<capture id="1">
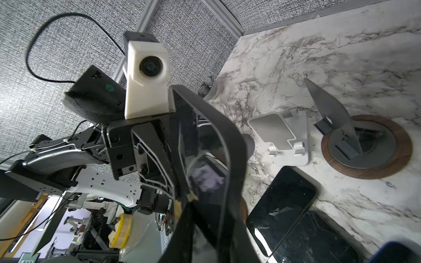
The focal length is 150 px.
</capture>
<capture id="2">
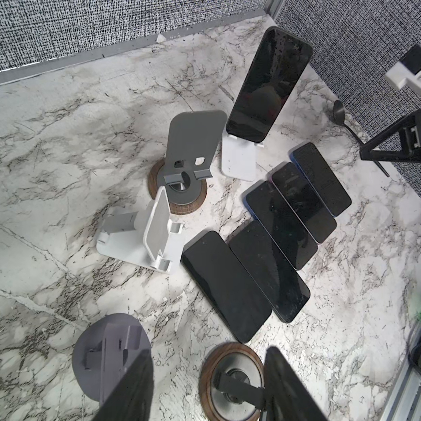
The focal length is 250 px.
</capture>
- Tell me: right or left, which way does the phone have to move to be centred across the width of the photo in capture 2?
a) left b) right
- a
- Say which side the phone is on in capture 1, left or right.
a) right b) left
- a
